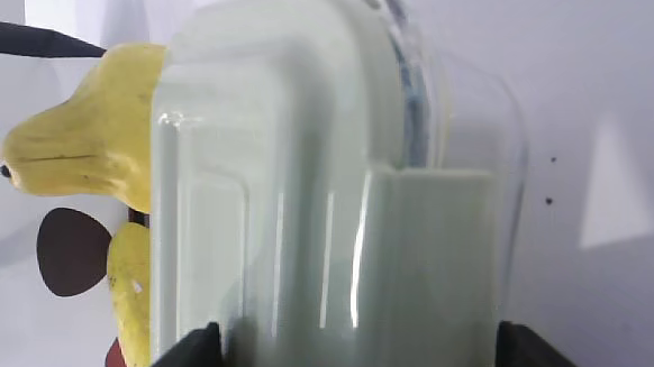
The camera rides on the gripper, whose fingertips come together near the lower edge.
**Question:** The banana at pixel (128,254) is how far from the camera, in centimeters?
**Answer:** Maybe 30.2 centimeters.

**Question:** am i left of the banana at pixel (128,254)
Reply YES or NO.
**Answer:** NO

